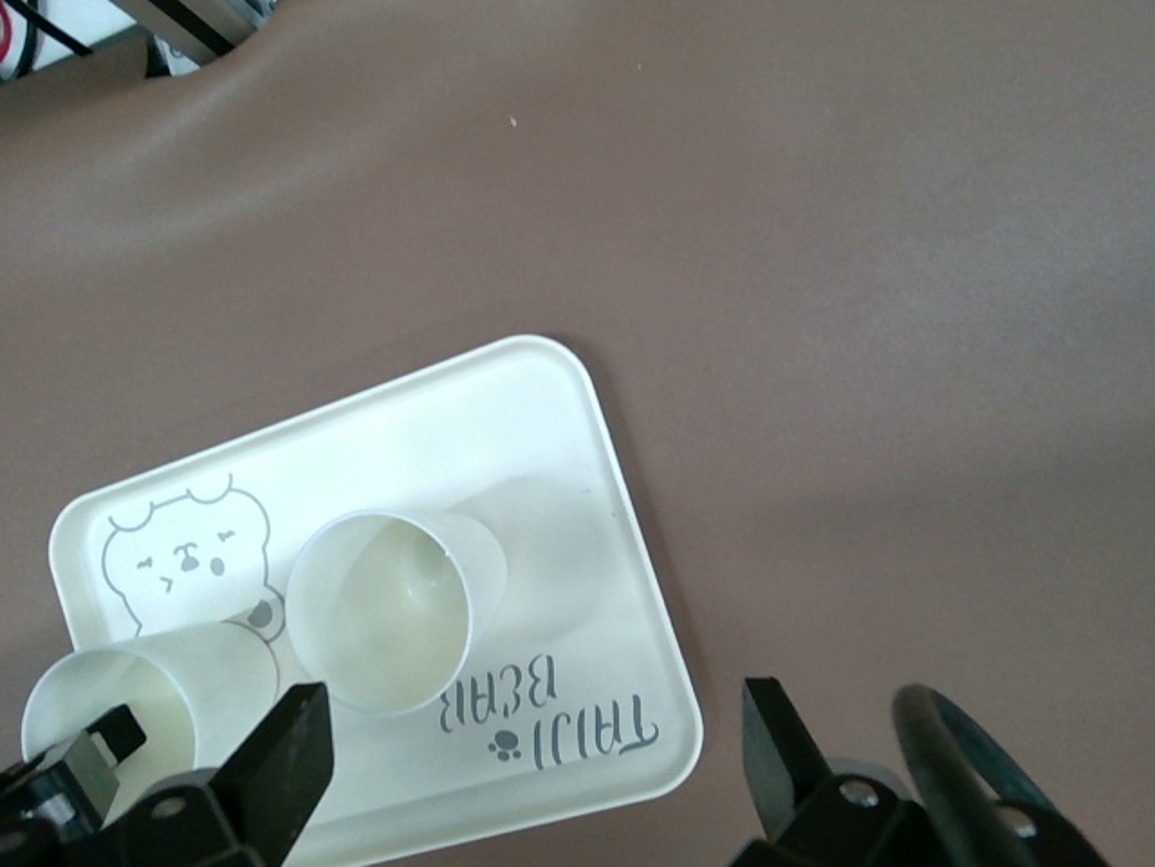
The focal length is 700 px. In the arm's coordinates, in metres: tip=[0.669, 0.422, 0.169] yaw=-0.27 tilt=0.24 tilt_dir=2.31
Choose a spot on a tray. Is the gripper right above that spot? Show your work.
Tray: pixel (567, 717)
Where the gripper would land: (627, 566)
Gap right in the picture ≈ -0.029 m
Gap up in the picture ≈ -0.074 m
Picture right, in the arm's axes = (cos(yaw), sin(yaw)) = (cos(-0.27), sin(-0.27)) = (0.964, -0.267)
Picture up, in the arm's axes = (-sin(yaw), cos(yaw)) = (0.267, 0.964)
Move = gap right * picture right + gap up * picture up = -0.029 * (0.964, -0.267) + (-0.074) * (0.267, 0.964) = (-0.048, -0.064) m
New position = tip + move = (0.669, 0.422) + (-0.048, -0.064) = (0.621, 0.358) m
Length of the move = sqrt((-0.048)^2 + (-0.064)^2) = 0.080 m
Lined up (within 0.02 m)? 0.080 >= 0.02, so no
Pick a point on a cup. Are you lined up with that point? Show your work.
Cup: pixel (394, 591)
Where the gripper would land: (627, 566)
Gap right in the picture ≈ -0.107 m
Gap up in the picture ≈ -0.011 m
Picture right, in the arm's axes = (cos(yaw), sin(yaw)) = (cos(-0.27), sin(-0.27)) = (0.964, -0.267)
Picture up, in the arm's axes = (-sin(yaw), cos(yaw)) = (0.267, 0.964)
Move = gap right * picture right + gap up * picture up = -0.107 * (0.964, -0.267) + (-0.011) * (0.267, 0.964) = (-0.106, 0.018) m
New position = tip + move = (0.669, 0.422) + (-0.106, 0.018) = (0.563, 0.440) m
Length of the move = sqrt((-0.106)^2 + 0.018^2) = 0.108 m
Lined up (within 0.02 m)? 0.108 >= 0.02, so no
